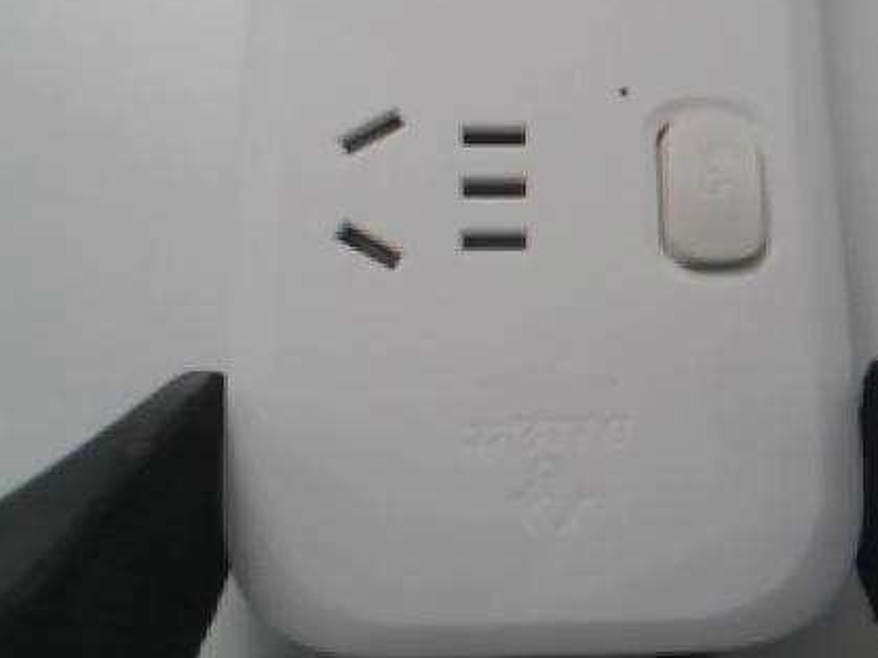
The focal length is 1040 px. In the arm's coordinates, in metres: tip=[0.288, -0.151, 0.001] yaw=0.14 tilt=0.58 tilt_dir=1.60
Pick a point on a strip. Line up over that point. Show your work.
Strip: pixel (539, 380)
Where the gripper would land: (548, 485)
Error right in the image ≈ -0.004 m
Error up in the image ≈ 0.011 m
Image right, in the arm's axes = (cos(yaw), sin(yaw)) = (cos(0.14), sin(0.14)) = (0.990, 0.140)
Image up, in the arm's axes = (-sin(yaw), cos(yaw)) = (-0.140, 0.990)
Move = error right × image right + error up × image up = -0.004 × (0.990, 0.140) + 0.011 × (-0.140, 0.990) = (-0.005, 0.010) m
New position = tip + move = (0.288, -0.151) + (-0.005, 0.010) = (0.283, -0.141) m
Distance to move = √((-0.005)² + 0.010²) = 0.011 m
Lined up to begin with (within 0.02 m)? 0.011 < 0.02, so yes
